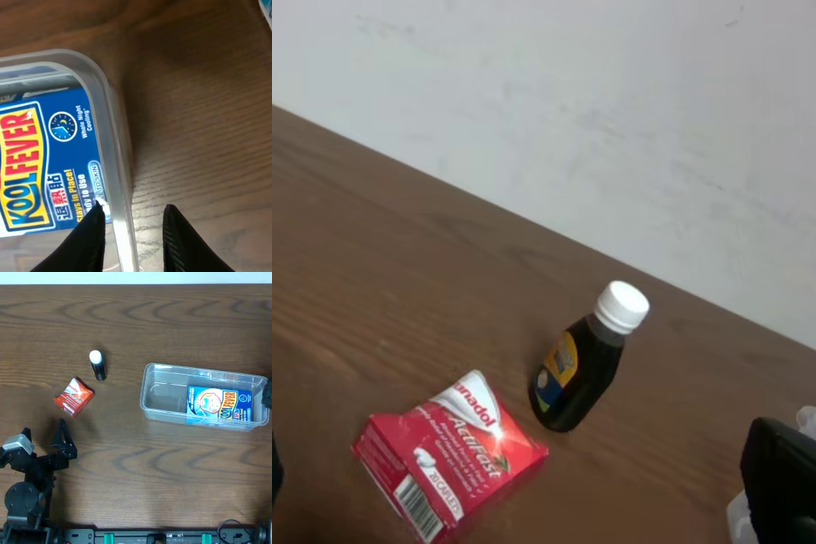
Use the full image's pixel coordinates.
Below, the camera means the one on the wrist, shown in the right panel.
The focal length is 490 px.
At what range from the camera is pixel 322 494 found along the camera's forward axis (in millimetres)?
236

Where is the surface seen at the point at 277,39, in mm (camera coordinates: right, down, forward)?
(-299, -260, 521)

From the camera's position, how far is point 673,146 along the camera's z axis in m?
0.577

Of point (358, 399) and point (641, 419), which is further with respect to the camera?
point (641, 419)

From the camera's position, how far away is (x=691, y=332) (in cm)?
57.8

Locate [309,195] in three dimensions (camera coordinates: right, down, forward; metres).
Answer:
(-0.220, -0.072, 0.441)

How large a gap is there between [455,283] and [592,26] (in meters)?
0.306

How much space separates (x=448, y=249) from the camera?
0.478 metres

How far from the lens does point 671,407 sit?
44.3 cm

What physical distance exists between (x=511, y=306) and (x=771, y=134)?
358mm

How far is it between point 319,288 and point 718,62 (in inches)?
18.00

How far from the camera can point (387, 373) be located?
319 mm

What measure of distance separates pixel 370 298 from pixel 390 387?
0.087 m

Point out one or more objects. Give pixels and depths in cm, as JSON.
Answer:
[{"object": "red box", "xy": [451, 452], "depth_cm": 25.0}, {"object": "dark bottle", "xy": [584, 371], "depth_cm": 32.4}]

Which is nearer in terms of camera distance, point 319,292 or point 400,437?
point 400,437

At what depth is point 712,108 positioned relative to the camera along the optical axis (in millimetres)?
556

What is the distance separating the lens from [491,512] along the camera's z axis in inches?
10.79

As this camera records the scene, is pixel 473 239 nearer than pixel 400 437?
No
